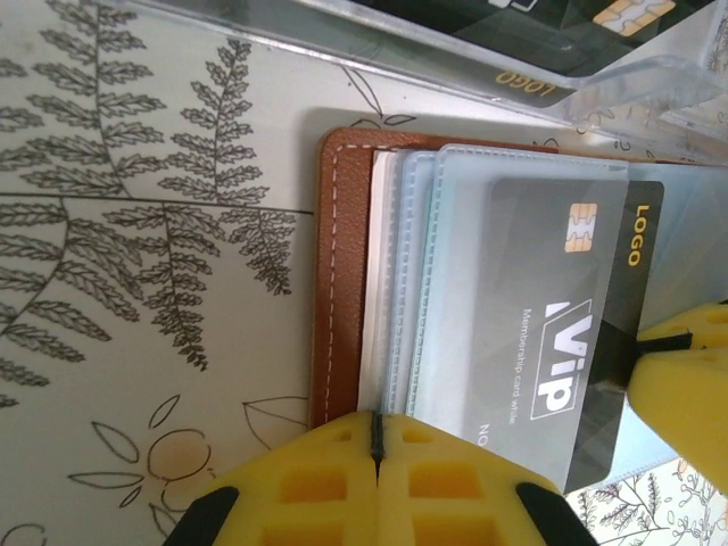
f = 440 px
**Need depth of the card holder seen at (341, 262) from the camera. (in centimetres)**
8.1cm

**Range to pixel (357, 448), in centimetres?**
7.4cm

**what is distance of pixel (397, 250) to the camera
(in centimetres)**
8.3cm

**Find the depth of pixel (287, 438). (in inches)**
3.5in

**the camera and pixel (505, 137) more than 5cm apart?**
Yep

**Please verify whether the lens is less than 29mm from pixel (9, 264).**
Nope

